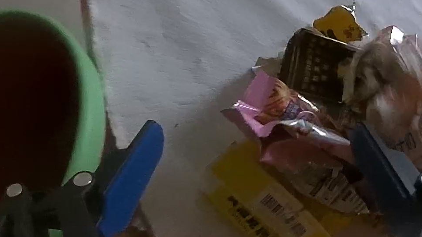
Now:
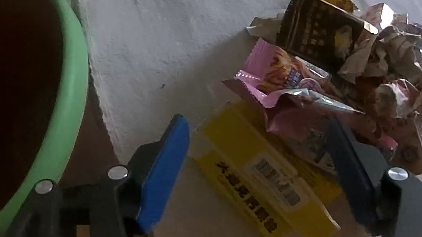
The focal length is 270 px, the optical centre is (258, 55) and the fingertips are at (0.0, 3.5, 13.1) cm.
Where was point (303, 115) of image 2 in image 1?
[298, 147]
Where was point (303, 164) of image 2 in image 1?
[307, 198]
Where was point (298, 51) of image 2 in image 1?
[300, 89]
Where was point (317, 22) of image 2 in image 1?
[318, 57]
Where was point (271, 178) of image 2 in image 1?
[277, 212]
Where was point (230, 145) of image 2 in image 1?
[238, 182]
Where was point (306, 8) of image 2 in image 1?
[306, 45]
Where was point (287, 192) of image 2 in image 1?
[294, 224]
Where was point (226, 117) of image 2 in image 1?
[234, 156]
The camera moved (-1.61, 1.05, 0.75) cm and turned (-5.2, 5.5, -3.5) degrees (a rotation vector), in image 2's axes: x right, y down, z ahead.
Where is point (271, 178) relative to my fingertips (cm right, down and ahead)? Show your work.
Match in image 1: (277, 212)
Lens distortion: significant, but it mostly cancels in the depth
Corrected for the turn = (277, 212) rotated by (5.2, -5.5, 3.5) degrees = (242, 181)
Shift in x = 242 - 271 = -29 px
Pixels from centre = 242 - 258 = -16 px
Depth = (focal length × move right - pixels from centre × move ahead) / shift = (270 × (-1.61) - (-16) × 0.75) / (-29) = (-434.7 - (-12)) / (-29) = -422.7 / (-29) = 14.6 cm
Right of the camera ≈ 0.8 cm
Down from the camera ≈ 7.2 cm
From the fingertips = (right, down, depth) - fingertips = (0.8, 7.2, 14.6) - (0.0, 3.5, 13.1) = (0.8, 3.7, 1.5) cm
If I closed now, would that point be between the fingertips? no
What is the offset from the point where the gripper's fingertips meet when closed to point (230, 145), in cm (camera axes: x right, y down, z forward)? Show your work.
Match in image 1: (238, 182)
Lens distortion: significant, but it mostly cancels in the depth
Corrected for the turn = (238, 182) rotated by (5.2, -5.5, 3.5) degrees = (206, 152)
Shift in x = 206 - 230 = -24 px
Pixels from centre = 206 - 258 = -52 px
Depth = (focal length × move right - pixels from centre × move ahead) / shift = (270 × (-1.61) - (-52) × 0.75) / (-24) = (-434.7 - (-39)) / (-24) = -395.7 / (-24) = 16.5 cm
Right of the camera ≈ -1.8 cm
Down from the camera ≈ 5.8 cm
From the fingertips = (right, down, depth) - fingertips = (-1.8, 5.8, 16.5) - (0.0, 3.5, 13.1) = (-1.8, 2.3, 3.4) cm
If I closed now, would that point be between the fingertips? no
